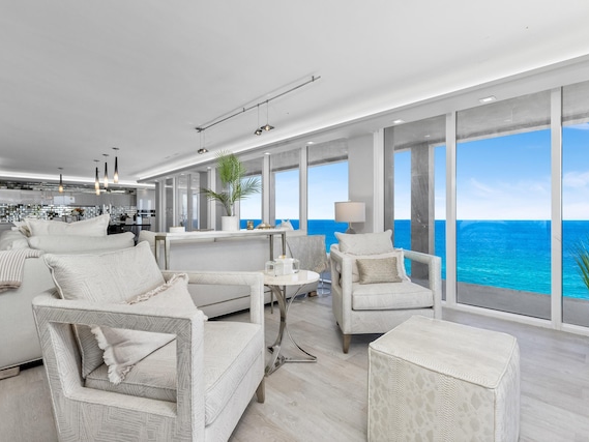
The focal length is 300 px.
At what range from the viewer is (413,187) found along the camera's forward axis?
430cm

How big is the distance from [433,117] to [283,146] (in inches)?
104

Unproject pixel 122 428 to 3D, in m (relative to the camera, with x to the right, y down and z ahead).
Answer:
(-0.63, 0.76, 1.09)

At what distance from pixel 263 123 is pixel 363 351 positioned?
3826mm

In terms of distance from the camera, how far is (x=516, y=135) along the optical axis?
347 centimetres

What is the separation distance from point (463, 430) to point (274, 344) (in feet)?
5.23

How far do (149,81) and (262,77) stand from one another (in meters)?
1.27

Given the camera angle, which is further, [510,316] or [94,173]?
[94,173]

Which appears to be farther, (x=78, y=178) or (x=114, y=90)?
(x=78, y=178)

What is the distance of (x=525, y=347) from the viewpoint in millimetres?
2567

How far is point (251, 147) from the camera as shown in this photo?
6.12 meters

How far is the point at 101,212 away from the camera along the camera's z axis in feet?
38.1

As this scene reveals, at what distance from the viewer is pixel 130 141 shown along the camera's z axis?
5.91m

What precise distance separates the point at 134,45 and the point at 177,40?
0.40 meters

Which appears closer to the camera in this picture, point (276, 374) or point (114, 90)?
point (276, 374)

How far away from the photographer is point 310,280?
213 centimetres

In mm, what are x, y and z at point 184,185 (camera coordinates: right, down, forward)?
(-3635, -1166, 9789)

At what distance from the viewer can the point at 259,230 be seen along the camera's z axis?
3.32m

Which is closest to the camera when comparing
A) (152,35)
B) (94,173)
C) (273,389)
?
(273,389)

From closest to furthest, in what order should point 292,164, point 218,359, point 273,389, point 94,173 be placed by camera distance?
point 218,359 < point 273,389 < point 292,164 < point 94,173

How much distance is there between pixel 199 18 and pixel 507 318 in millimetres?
4102

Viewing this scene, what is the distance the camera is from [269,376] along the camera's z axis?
205cm

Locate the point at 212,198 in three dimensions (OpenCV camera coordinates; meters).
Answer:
(-0.91, -0.25, 3.30)
